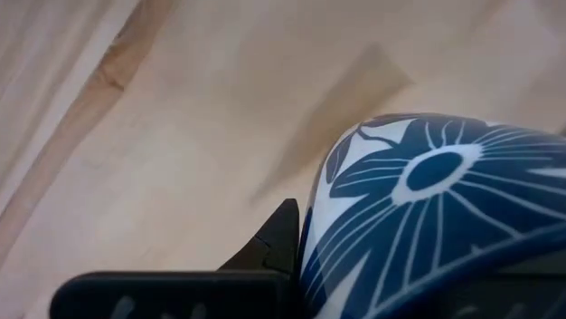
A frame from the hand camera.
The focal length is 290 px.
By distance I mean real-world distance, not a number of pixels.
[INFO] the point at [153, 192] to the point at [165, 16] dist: 3.7in.
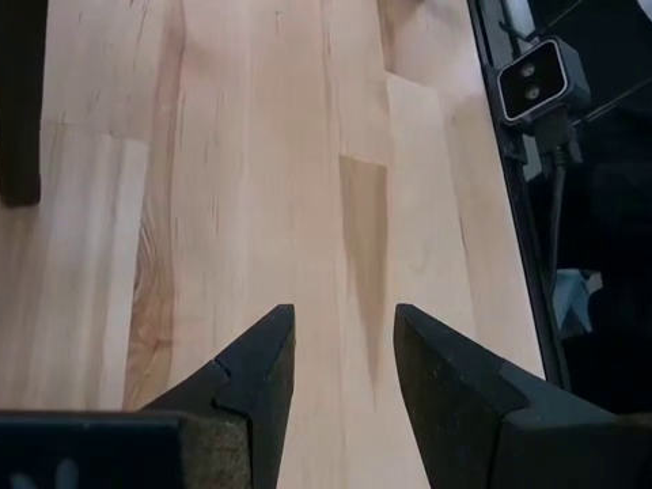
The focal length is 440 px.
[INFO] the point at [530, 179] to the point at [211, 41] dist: 8.8in.
